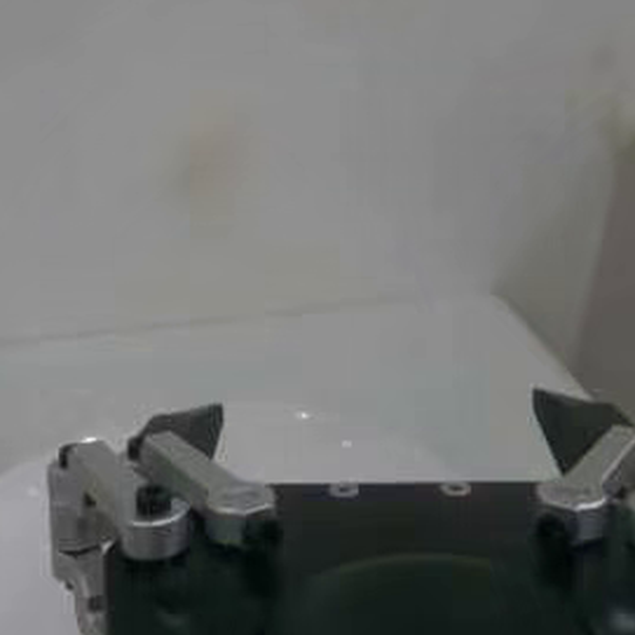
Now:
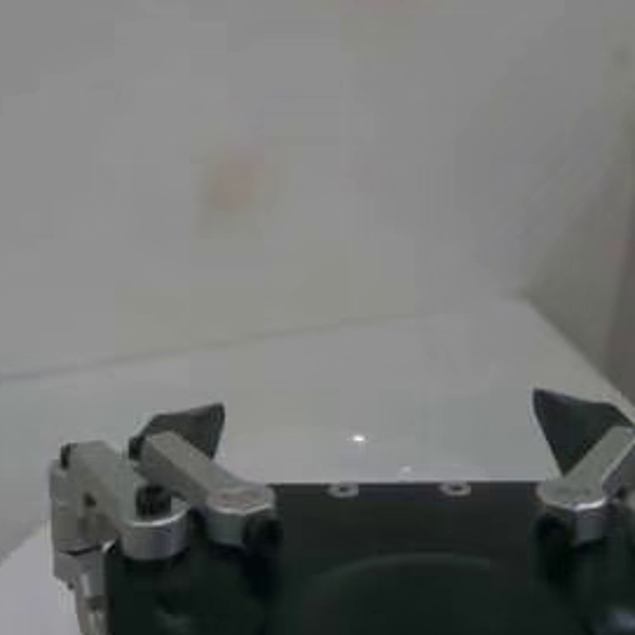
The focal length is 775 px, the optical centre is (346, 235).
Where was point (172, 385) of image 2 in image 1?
[138, 363]
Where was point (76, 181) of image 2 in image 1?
[48, 147]
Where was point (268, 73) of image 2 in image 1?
[248, 49]
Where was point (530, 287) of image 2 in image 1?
[502, 280]
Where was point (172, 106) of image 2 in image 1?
[149, 77]
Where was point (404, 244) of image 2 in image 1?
[377, 230]
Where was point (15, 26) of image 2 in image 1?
out of view
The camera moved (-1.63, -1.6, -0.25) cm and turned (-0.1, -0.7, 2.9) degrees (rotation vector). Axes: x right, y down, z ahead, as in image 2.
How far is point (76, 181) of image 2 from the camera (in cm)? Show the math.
Same point in image 1: (48, 147)
Lens distortion: small
With the camera's turn undone = (48, 147) rotated by (0.1, 0.7, -2.9) degrees = (55, 161)
Disparity in x = 55 - 76 = -21 px
Pixels from centre = 55 - 346 = -291 px
Depth = (focal length * move right - pixels from centre * move ahead) / disparity = (775 * (-1.63) - (-291) * (-0.25)) / (-21) = (-1263.25 - 72.75) / (-21) = -1336 / (-21) = 63.6 cm
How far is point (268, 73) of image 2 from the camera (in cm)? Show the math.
Same point in image 1: (248, 49)
Lens distortion: small
With the camera's turn undone = (248, 49) rotated by (0.1, 0.7, -2.9) degrees = (248, 53)
Disparity in x = 248 - 268 = -20 px
Pixels from centre = 248 - 346 = -98 px
Depth = (focal length * move right - pixels from centre * move ahead) / disparity = (775 * (-1.63) - (-98) * (-0.25)) / (-20) = (-1263.25 - 24.5) / (-20) = -1287.75 / (-20) = 64.4 cm
